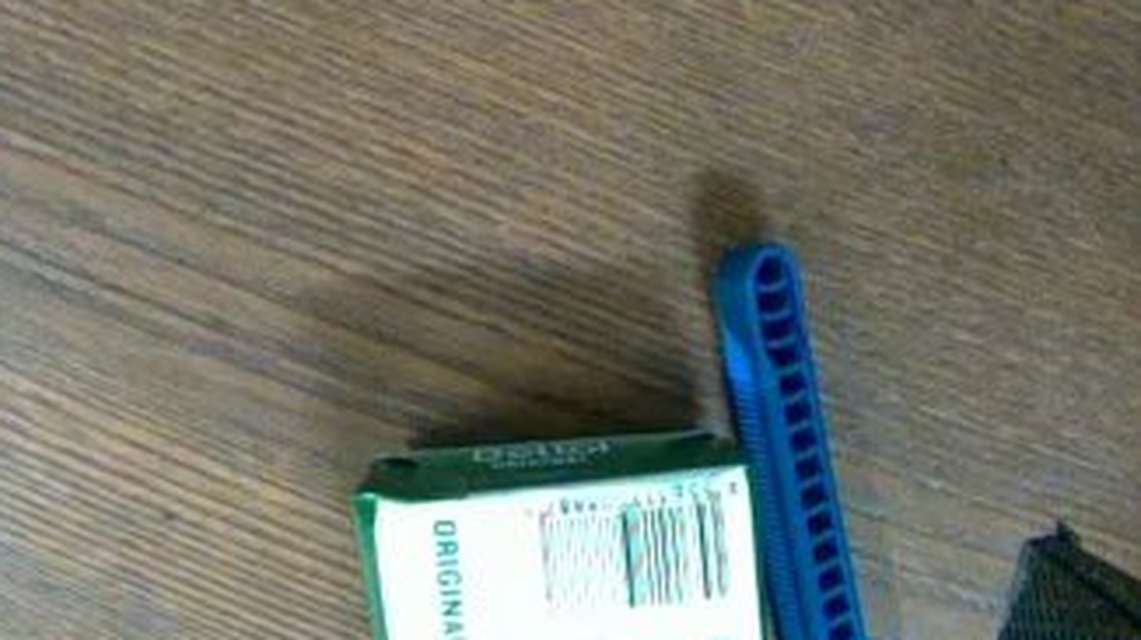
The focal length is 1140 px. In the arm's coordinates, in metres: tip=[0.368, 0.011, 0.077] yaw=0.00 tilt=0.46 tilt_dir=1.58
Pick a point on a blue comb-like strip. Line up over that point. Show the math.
Blue comb-like strip: pixel (757, 278)
Spot straight below the gripper: (456, 426)
Offset right in the image ~ 0.046 m
Offset up in the image ~ 0.024 m
Image right, in the arm's axes = (cos(yaw), sin(yaw)) = (cos(0.00), sin(0.00)) = (1.000, 0.000)
Image up, in the arm's axes = (-sin(yaw), cos(yaw)) = (0.000, 1.000)
Move = offset right * image right + offset up * image up = 0.046 * (1.000, 0.000) + 0.024 * (0.000, 1.000) = (0.046, 0.024) m
Goal = tip + move = (0.368, 0.011) + (0.046, 0.024) = (0.414, 0.035) m
Length of the move = sqrt(0.046**2 + 0.024**2) = 0.052 m
Lined up to begin with (within 0.02 m)? 0.052 >= 0.02, so no
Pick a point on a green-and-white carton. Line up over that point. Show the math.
Green-and-white carton: pixel (565, 592)
Spot straight below the gripper: (456, 426)
Offset right in the image ~ 0.015 m
Offset up in the image ~ -0.018 m
Image right, in the arm's axes = (cos(yaw), sin(yaw)) = (cos(0.00), sin(0.00)) = (1.000, 0.000)
Image up, in the arm's axes = (-sin(yaw), cos(yaw)) = (0.000, 1.000)
Move = offset right * image right + offset up * image up = 0.015 * (1.000, 0.000) + (-0.018) * (0.000, 1.000) = (0.015, -0.018) m
Goal = tip + move = (0.368, 0.011) + (0.015, -0.018) = (0.383, -0.007) m
Length of the move = sqrt(0.015**2 + (-0.018)**2) = 0.023 m
Lined up to begin with (within 0.02 m)? 0.023 >= 0.02, so no
